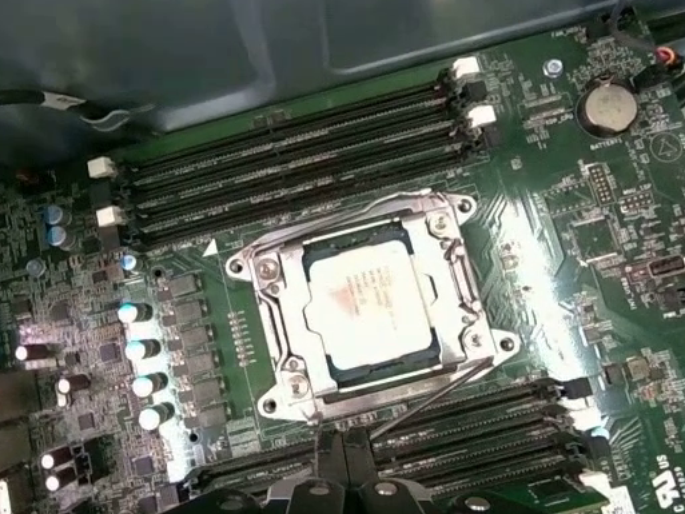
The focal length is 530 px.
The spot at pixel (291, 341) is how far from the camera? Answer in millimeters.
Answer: 205mm.
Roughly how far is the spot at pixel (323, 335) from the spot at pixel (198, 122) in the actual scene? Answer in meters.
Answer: 0.105m.
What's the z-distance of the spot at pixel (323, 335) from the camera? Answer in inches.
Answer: 8.0in.
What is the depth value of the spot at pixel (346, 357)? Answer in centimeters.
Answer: 20.2cm.
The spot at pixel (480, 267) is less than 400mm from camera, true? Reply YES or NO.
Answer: YES.
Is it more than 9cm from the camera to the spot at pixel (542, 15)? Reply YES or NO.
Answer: YES.
